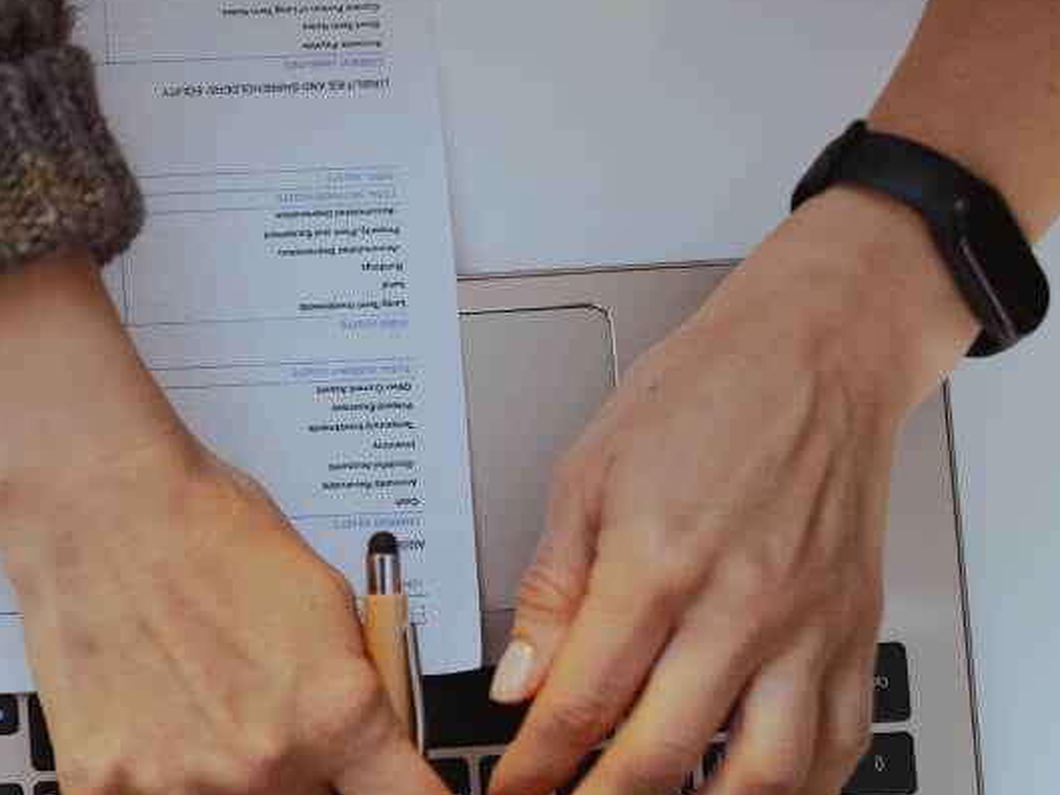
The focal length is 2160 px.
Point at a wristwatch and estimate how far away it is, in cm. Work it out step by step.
Location: (950, 225)
Opposite edges: (844, 131), (1044, 315)
Apparent size = sqrt((1044 - 844)^2 + (315 - 131)^2) = 272 px
Physical size ≈ 6.5 cm
Distance from the camera = focal length * physical size / apparent size = 2160 * 6.5 / 272 = 51.6 cm
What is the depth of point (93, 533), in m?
0.503
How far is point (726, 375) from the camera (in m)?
0.509
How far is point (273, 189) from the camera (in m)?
0.575
